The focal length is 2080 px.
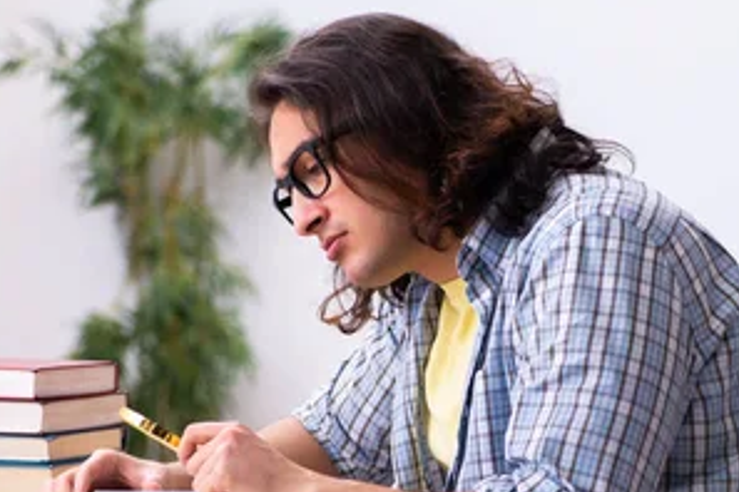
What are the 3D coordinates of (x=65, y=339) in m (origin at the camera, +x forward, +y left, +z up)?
(6.58, 0.95, -0.29)

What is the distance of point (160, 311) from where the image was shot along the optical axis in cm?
612

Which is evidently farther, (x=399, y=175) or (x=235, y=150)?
(x=235, y=150)

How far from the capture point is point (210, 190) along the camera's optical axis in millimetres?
6506

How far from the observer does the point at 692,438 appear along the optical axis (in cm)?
212

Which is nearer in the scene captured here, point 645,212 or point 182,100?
point 645,212

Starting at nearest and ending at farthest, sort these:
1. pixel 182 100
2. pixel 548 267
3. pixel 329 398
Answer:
pixel 548 267 < pixel 329 398 < pixel 182 100

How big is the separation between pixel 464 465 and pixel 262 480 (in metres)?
0.23

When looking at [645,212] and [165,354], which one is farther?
[165,354]

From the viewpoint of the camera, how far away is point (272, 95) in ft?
7.77

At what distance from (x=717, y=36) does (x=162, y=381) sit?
1.94 meters

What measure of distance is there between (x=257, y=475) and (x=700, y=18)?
170 inches

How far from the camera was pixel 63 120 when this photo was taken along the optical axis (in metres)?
6.59

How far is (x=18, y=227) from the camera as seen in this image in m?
6.62

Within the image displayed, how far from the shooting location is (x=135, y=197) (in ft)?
20.9

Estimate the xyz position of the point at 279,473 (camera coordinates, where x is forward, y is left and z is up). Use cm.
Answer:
(212, 9, -23)

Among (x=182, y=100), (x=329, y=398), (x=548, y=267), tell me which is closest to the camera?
(x=548, y=267)

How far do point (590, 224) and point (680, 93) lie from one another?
4226mm

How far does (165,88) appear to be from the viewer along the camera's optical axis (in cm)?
616

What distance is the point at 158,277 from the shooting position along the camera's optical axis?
6156 mm

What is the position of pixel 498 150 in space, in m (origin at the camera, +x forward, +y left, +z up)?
(2.28, -0.14, 0.11)

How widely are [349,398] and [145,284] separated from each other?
366cm

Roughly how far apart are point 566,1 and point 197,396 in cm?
162
